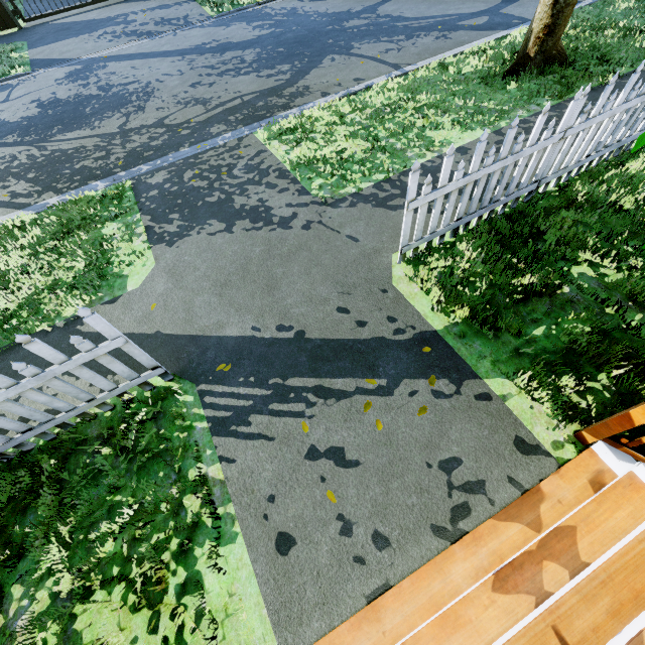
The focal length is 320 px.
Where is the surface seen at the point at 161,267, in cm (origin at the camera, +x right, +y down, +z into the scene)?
(-205, -70, 411)

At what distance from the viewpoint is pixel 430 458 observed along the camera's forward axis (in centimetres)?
252

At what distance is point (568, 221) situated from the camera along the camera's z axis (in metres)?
3.67

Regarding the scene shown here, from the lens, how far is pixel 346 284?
3.65 m

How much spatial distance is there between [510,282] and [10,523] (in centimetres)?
499

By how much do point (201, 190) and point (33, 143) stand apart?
181 inches

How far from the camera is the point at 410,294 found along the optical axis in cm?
346

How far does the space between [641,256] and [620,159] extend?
1761mm

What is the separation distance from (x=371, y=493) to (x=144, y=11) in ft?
50.6

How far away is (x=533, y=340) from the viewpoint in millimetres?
2986

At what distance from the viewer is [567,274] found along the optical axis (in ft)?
10.7

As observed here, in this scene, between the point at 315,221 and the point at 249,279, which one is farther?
the point at 315,221

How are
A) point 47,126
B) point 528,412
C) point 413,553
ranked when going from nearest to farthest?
point 413,553
point 528,412
point 47,126

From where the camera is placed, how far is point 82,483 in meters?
2.73

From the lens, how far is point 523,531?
211cm

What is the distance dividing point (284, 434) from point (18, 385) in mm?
2032

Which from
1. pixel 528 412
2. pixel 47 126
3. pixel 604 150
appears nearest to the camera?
pixel 528 412

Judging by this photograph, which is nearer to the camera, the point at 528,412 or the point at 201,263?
the point at 528,412

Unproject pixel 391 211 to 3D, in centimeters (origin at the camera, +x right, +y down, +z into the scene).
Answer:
(91, -146, 423)

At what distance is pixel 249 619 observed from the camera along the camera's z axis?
2.12 metres

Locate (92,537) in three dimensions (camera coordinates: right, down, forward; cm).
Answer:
(-179, 167, 251)

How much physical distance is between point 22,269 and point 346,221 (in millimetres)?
4458

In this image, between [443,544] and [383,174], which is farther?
[383,174]
